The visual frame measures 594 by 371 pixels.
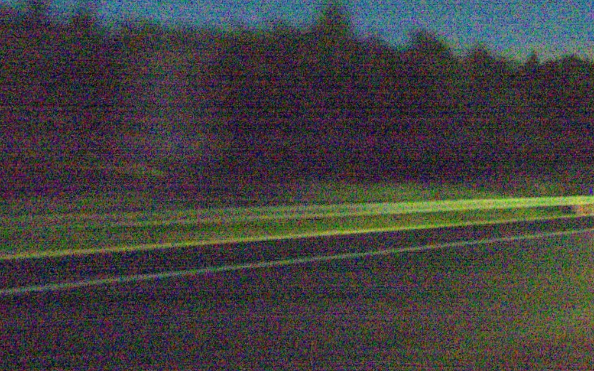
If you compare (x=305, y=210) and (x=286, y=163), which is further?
(x=286, y=163)

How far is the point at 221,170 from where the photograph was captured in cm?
2685

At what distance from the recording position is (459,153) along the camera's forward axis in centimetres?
4092

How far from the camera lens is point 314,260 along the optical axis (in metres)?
10.0

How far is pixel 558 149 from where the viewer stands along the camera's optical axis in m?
40.1

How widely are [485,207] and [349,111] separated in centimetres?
1463

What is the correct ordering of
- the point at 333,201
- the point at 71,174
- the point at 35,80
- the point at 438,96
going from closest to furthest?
1. the point at 333,201
2. the point at 71,174
3. the point at 35,80
4. the point at 438,96

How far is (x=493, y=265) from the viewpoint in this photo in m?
9.18

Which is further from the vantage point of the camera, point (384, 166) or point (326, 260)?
point (384, 166)

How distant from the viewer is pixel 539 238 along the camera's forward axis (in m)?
13.0

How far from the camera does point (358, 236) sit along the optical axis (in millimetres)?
13754

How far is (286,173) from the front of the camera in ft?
77.9

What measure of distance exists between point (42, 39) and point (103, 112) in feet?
15.1

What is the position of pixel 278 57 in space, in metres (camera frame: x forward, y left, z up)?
(33.59, 1.01, 7.01)

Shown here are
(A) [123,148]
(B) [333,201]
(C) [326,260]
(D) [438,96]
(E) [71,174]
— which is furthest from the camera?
(D) [438,96]

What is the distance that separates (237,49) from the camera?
2969 centimetres

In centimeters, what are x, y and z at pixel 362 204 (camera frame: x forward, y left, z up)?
(1556, -176, -50)

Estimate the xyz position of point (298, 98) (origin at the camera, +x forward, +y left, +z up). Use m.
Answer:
(30.44, -0.12, 4.31)

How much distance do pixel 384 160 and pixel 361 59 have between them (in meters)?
8.48

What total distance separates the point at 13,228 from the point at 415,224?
10017mm

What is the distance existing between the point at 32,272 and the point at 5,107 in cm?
1937

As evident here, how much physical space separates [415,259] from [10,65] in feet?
73.1

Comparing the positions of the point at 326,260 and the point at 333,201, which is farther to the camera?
the point at 333,201
